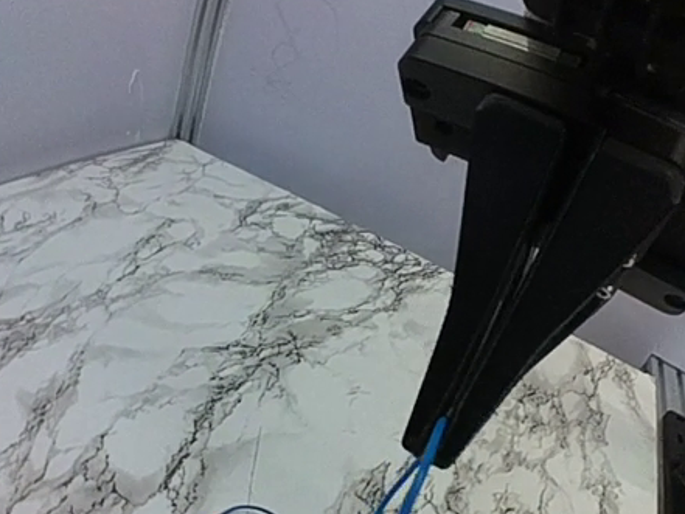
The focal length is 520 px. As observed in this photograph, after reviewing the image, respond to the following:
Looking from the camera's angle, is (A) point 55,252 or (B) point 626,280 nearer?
(B) point 626,280

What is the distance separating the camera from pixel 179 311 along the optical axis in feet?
1.327

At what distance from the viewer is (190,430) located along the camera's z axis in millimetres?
307

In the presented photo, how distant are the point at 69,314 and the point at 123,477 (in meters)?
0.153

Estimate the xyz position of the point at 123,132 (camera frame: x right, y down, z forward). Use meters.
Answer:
(-0.303, -0.172, 0.671)

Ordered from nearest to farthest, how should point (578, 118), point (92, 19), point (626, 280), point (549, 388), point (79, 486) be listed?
point (578, 118)
point (626, 280)
point (79, 486)
point (549, 388)
point (92, 19)

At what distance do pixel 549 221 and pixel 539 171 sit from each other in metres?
0.013

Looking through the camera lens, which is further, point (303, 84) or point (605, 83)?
point (303, 84)

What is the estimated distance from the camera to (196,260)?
473 millimetres

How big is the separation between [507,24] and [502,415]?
347 mm

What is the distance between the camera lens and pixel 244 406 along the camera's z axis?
1.110ft

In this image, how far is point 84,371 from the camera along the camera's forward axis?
12.63 inches

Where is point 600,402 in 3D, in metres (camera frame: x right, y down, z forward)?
(0.242, 0.136, 0.439)

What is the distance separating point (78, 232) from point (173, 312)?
147 millimetres

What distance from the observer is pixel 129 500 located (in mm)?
252

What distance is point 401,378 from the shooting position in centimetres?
40.5

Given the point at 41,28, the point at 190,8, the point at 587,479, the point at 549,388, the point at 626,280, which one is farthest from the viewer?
the point at 190,8

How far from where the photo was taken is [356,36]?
2.015 feet

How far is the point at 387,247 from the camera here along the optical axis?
1.956 ft

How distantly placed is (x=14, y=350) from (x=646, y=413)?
0.554 meters

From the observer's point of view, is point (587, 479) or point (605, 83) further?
point (587, 479)

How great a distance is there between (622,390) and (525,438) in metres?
0.167

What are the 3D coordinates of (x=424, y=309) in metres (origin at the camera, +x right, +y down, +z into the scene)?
(0.080, 0.051, 0.502)
